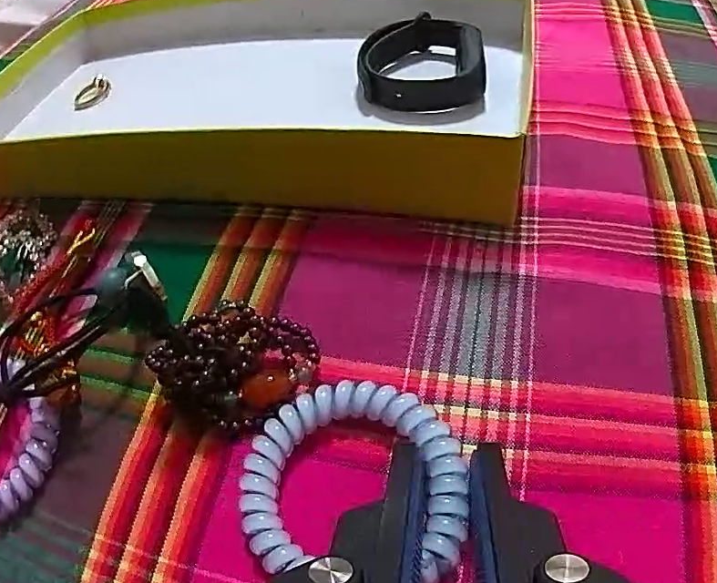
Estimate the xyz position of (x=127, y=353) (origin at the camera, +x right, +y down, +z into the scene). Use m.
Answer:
(-0.070, 0.018, 0.157)

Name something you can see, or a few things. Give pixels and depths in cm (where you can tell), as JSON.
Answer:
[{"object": "table", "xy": [673, 348], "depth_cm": 13.6}, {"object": "blue coil bracelet", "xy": [300, 430]}]

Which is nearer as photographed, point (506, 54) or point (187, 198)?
point (187, 198)

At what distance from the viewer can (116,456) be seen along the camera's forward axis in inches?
5.32

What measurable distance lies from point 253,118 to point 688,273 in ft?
0.58

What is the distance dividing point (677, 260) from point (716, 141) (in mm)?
79

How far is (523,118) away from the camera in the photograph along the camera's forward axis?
6.06 inches

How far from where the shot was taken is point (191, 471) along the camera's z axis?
0.427 ft

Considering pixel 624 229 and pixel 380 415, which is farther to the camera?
pixel 624 229

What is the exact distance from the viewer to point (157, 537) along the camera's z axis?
119mm

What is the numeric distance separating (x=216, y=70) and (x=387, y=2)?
9.3 centimetres

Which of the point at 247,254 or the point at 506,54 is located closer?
the point at 247,254

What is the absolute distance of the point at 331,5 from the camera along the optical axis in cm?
26.9

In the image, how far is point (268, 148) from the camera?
16.7 centimetres

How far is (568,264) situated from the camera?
159mm

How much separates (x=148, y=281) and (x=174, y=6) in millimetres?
217

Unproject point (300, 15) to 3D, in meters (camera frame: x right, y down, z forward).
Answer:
(-0.035, -0.148, 0.276)

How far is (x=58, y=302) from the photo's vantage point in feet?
0.55
